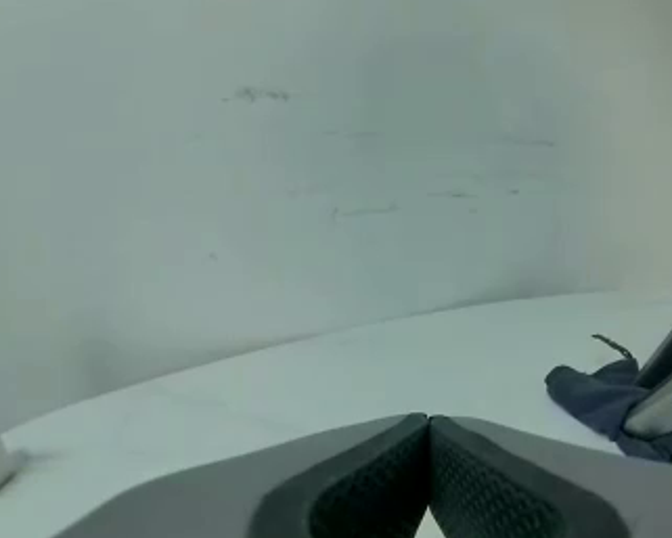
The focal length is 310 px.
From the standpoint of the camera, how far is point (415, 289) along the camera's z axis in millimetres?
450

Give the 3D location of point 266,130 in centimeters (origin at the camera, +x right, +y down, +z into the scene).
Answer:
(-8.8, -16.6, 37.4)

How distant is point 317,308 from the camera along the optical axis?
432mm

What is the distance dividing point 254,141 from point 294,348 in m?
0.26

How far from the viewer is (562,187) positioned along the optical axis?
457mm

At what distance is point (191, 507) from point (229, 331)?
374mm

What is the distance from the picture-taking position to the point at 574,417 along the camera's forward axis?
203 millimetres

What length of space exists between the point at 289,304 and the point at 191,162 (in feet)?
0.70

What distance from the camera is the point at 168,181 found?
1.215ft

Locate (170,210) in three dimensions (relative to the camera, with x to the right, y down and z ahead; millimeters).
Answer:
(-202, -69, 378)

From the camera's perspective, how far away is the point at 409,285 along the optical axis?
0.45 meters

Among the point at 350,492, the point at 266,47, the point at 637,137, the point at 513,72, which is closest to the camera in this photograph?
the point at 350,492

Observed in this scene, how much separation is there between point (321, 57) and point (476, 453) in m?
0.43

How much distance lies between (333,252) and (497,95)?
0.35 metres

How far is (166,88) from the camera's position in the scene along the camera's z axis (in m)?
0.34

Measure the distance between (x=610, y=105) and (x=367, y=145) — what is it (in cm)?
53.0

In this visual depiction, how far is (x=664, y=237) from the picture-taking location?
0.54 metres

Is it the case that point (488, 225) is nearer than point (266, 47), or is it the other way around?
point (266, 47)

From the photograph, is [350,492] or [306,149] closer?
[350,492]

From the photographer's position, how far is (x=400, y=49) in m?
0.37

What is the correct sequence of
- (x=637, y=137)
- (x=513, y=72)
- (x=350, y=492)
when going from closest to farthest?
(x=350, y=492)
(x=513, y=72)
(x=637, y=137)

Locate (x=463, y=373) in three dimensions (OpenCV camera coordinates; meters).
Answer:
(0.129, 0.112, 0.302)

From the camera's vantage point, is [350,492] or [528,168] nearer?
[350,492]
